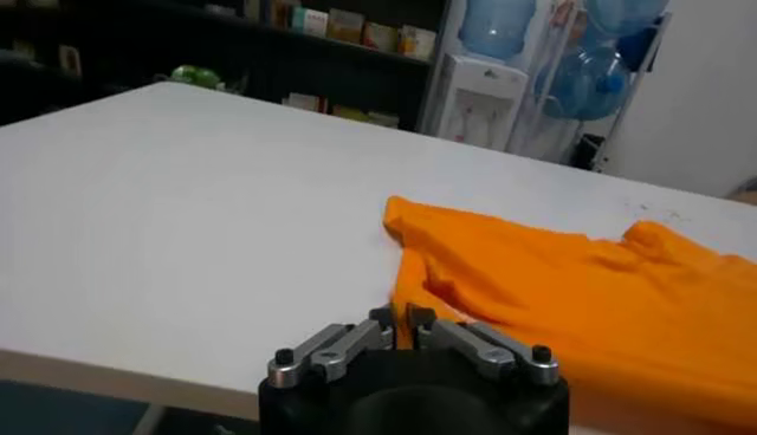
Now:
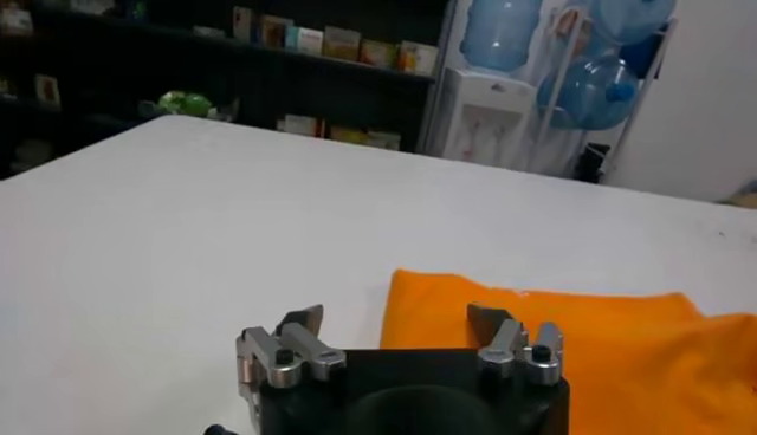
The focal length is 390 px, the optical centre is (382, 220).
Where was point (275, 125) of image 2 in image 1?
[279, 102]
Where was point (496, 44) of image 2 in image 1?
[493, 31]
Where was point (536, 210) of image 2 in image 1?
[474, 178]
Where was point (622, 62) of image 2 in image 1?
[618, 54]
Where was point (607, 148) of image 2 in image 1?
[601, 139]
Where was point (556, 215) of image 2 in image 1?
[491, 182]
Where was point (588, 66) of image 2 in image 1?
[581, 57]
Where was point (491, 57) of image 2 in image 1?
[488, 44]
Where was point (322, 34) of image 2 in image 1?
[327, 16]
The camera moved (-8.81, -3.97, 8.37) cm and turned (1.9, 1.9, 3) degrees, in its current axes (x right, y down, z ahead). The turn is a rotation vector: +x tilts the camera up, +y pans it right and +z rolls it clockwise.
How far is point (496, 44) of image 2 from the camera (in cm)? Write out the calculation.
Same point in image 1: (493, 31)
Lens distortion: small
Without the rotation = (493, 31) rotated by (-1.9, -1.9, -3) degrees = (468, 43)
Shift in x = 468 − 496 = -28 px
Pixels from centre = 468 − 382 = 86 px
Depth = (focal length × move right − pixels from centre × move ahead) ÷ shift = (390 × (-8.81) − 86 × 8.37) ÷ (-28) = (-3435.9 − 719.82) ÷ (-28) = -4155.72 ÷ (-28) = 148.4 cm
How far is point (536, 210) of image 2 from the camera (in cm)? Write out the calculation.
Same point in image 1: (474, 178)
Lens distortion: small
Without the rotation = (474, 178) rotated by (-1.9, -1.9, -3) degrees = (458, 187)
Shift in x = 458 − 536 = -78 px
Pixels from centre = 458 − 382 = 76 px
Depth = (focal length × move right − pixels from centre × move ahead) ÷ shift = (390 × (-8.81) − 76 × 8.37) ÷ (-78) = (-3435.9 − 636.12) ÷ (-78) = -4072.02 ÷ (-78) = 52.2 cm
